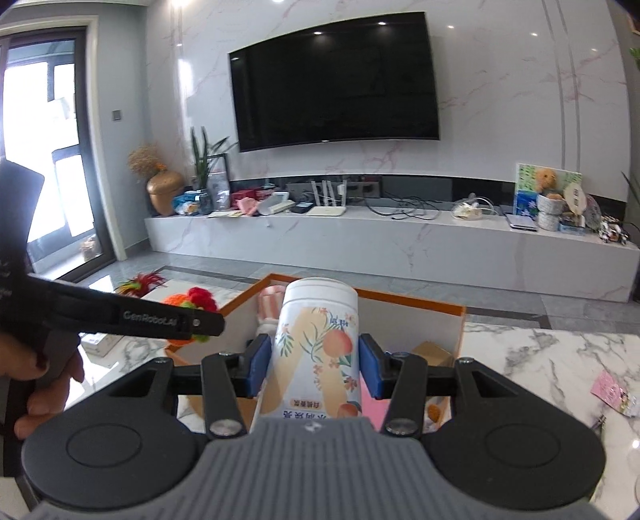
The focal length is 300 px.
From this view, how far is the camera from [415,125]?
1253mm

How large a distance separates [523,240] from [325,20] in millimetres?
1549

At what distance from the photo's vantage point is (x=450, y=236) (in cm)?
127.3

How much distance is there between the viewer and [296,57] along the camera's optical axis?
132.6 cm

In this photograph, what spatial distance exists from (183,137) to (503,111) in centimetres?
217.6

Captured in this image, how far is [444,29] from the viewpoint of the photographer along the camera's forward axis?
102.9 centimetres

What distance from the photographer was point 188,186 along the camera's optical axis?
2142 millimetres

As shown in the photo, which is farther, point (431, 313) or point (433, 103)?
point (433, 103)

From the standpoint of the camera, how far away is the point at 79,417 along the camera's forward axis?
0.047 metres

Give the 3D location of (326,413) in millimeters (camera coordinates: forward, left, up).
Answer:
(100, -4, -52)

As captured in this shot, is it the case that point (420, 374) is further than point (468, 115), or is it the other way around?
point (468, 115)

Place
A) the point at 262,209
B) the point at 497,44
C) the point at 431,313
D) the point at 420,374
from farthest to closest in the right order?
1. the point at 262,209
2. the point at 497,44
3. the point at 431,313
4. the point at 420,374

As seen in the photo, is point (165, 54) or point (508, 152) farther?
point (165, 54)

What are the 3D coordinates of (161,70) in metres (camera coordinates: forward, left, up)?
(1.854, 1.286, 1.670)

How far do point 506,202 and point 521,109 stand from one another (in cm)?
50.5

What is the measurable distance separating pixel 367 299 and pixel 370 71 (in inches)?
51.72

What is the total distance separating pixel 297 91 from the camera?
141.6cm

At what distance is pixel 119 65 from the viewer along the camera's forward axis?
168.0cm

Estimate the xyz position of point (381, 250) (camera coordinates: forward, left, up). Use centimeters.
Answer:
(145.9, -32.8, 9.8)

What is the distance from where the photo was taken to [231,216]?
1.784m

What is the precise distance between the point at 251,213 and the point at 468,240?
1.200 m

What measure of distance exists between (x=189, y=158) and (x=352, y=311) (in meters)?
2.366

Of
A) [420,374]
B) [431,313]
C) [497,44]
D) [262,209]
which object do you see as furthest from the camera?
[262,209]
